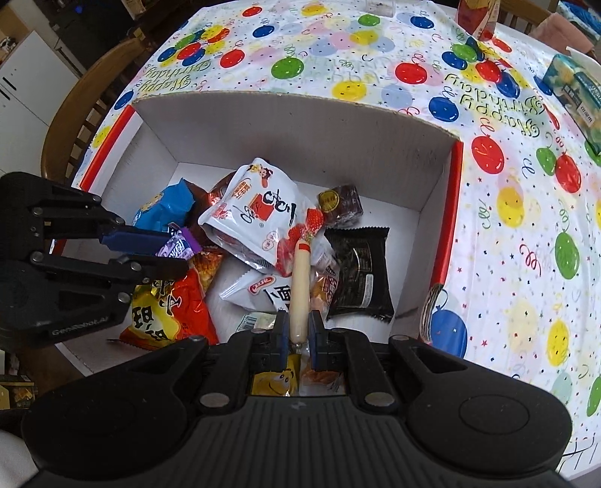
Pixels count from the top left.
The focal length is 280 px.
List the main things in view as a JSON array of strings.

["black robot grippers", "open box with red edges", "wrapped snack packets", "pale stick-shaped item", "balloon-patterned tablecloth", "wooden chair", "white cabinet"]

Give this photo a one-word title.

Snacks

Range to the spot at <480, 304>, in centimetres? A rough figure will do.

21 cm.

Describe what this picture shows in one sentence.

Black robot grippers reach over an open box of colourful wrapped snacks, with a pale stick-shaped item at the jaws of the nearer one, on a table covered with a balloon-patterned cloth.

